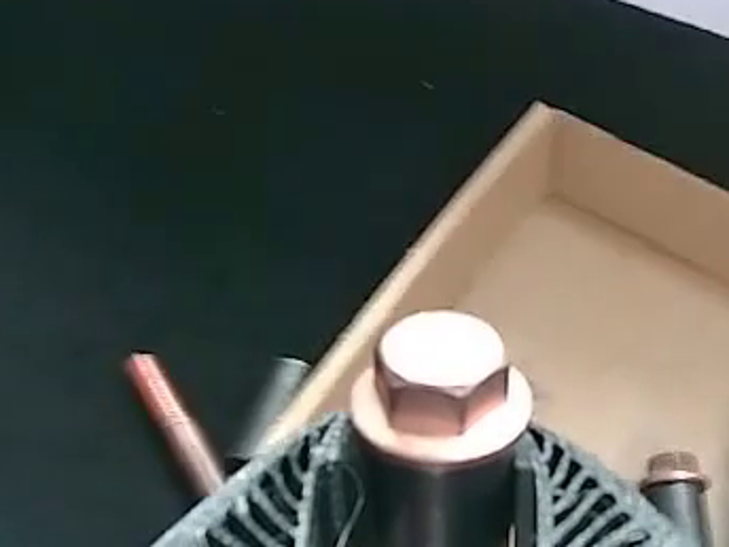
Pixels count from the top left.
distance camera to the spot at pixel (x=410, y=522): 0.120m
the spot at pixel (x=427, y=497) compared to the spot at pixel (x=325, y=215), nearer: the spot at pixel (x=427, y=497)
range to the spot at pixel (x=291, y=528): 0.105m
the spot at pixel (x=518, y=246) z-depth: 0.338m
